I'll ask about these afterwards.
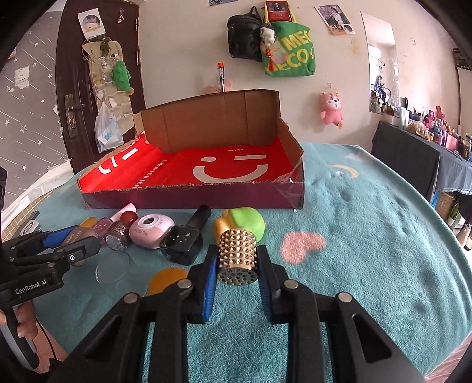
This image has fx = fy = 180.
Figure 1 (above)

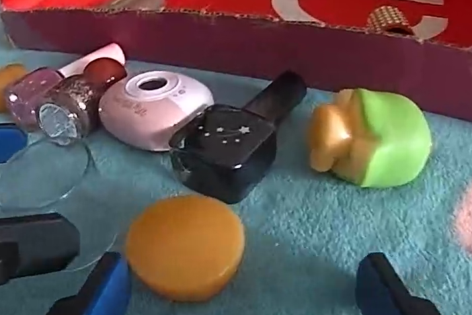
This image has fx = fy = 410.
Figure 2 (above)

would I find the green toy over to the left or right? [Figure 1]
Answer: left
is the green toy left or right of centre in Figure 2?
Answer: right
